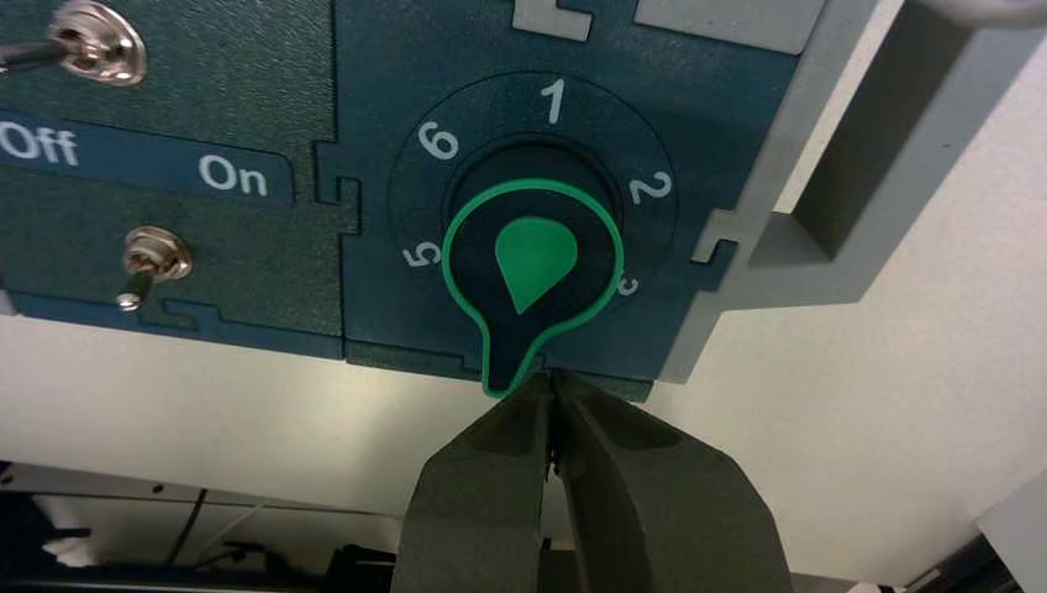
What width must the gripper clear to close on the green knob? Tell me briefly. About 4.0 centimeters.
What's the camera depth reading for the green knob? Tell me briefly. Around 11.8 centimeters.
